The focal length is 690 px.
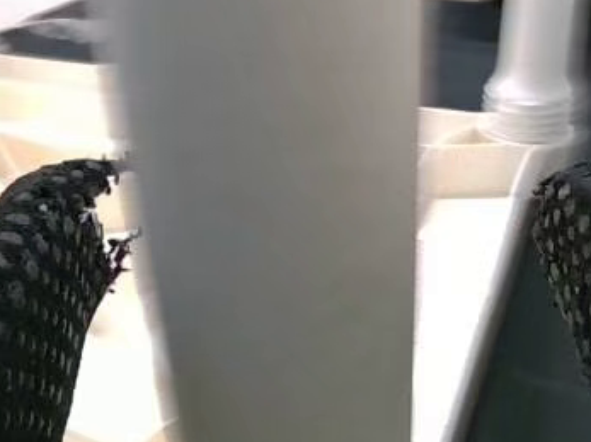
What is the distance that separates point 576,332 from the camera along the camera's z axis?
3.53 inches

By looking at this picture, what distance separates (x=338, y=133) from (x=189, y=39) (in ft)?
0.060

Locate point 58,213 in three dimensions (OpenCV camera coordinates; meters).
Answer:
(-0.028, -0.001, 0.082)

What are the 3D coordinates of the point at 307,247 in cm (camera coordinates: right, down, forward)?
(0.1, 0.3, 7.9)

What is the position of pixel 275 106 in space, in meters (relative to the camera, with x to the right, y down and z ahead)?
(-0.002, -0.012, 0.072)

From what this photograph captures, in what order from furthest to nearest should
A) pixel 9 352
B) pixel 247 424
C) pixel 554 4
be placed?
pixel 554 4
pixel 247 424
pixel 9 352

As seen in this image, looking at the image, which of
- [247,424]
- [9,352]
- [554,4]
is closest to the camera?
[9,352]

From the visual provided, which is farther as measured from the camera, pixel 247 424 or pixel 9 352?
pixel 247 424

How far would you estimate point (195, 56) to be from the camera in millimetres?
70

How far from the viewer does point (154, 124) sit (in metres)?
0.075

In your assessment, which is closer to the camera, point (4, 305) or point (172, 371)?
point (4, 305)

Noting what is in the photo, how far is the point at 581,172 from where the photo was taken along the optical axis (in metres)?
0.098

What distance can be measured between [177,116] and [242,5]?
0.014 meters

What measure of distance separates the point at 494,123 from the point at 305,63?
0.939 ft

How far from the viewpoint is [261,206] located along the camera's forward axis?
0.077 m

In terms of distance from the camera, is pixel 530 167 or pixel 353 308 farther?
pixel 530 167

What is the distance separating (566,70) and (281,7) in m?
0.292

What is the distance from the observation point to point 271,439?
0.094 meters

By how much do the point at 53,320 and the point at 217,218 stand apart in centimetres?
2.1

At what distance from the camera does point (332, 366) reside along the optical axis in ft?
0.290

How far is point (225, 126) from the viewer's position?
73mm

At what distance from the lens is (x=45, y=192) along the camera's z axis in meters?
0.085
